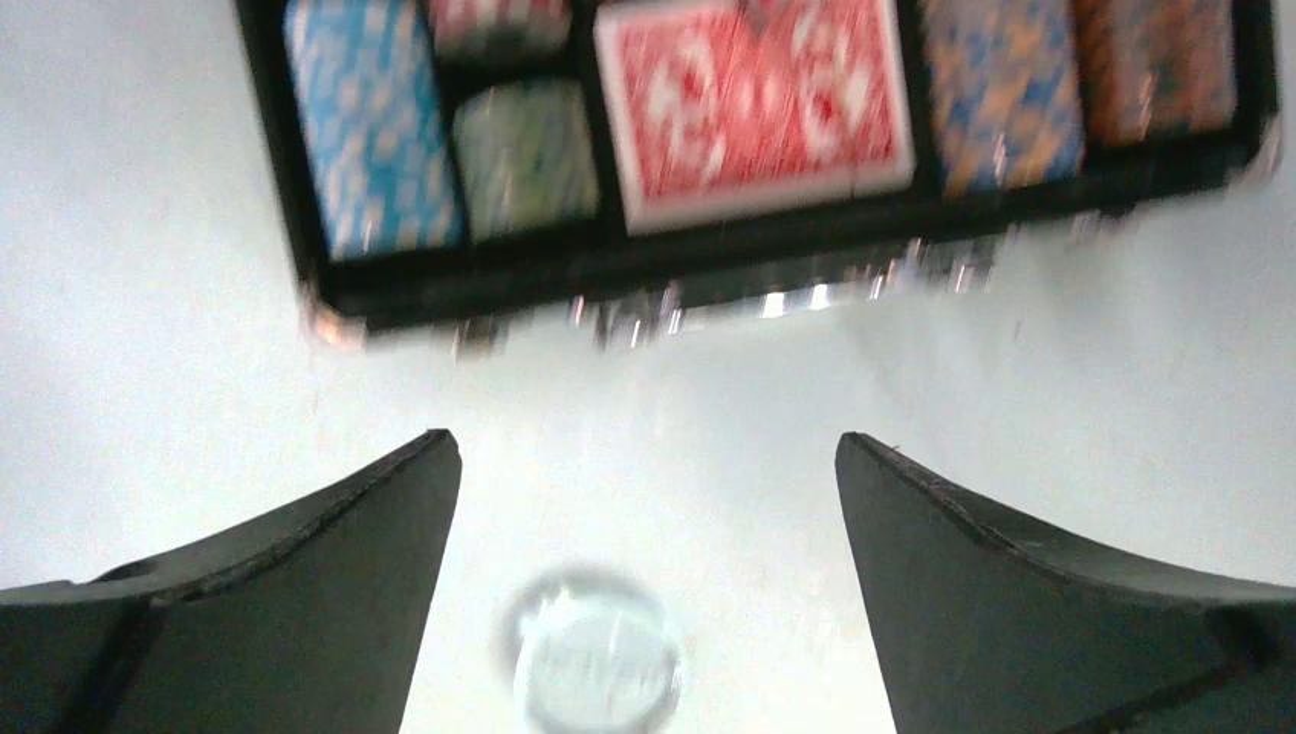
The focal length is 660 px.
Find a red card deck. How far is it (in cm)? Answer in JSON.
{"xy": [758, 110], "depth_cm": 20.1}
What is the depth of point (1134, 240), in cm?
23.5
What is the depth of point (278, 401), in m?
0.243
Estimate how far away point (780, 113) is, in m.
0.201
